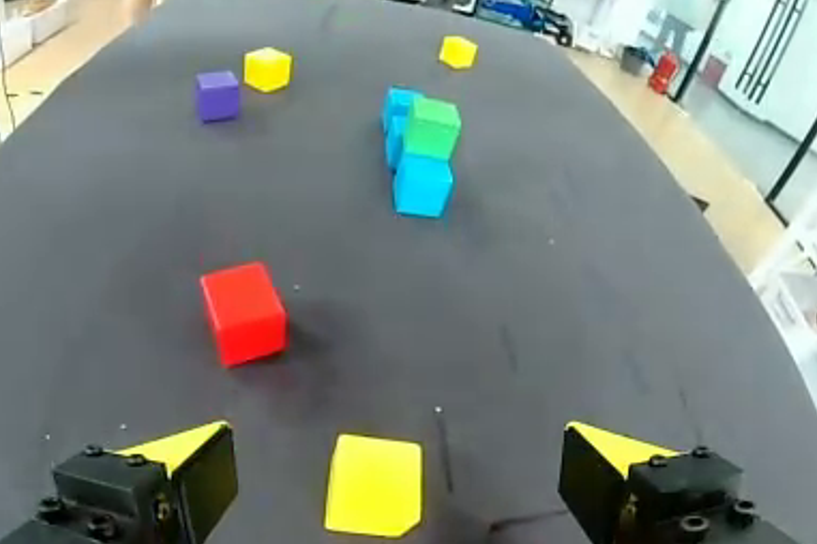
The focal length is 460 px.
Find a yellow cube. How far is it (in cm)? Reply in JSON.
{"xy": [374, 474], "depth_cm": 14.2}
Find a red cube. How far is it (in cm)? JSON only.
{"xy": [245, 309], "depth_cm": 17.6}
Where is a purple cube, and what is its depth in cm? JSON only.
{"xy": [217, 88], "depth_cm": 30.0}
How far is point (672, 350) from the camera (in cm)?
26.2
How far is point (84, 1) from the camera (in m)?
2.765
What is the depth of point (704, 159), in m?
2.876
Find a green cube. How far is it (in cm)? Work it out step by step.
Pixel: (432, 127)
Edges: (409, 123), (459, 133)
Span in pixels = sqrt((459 - 409)^2 + (133 - 123)^2) = 51 px
Real span: about 3.1 cm
Distance = focal length * real span / span in pixels = 460 * 3.1 / 51 = 28.0 cm
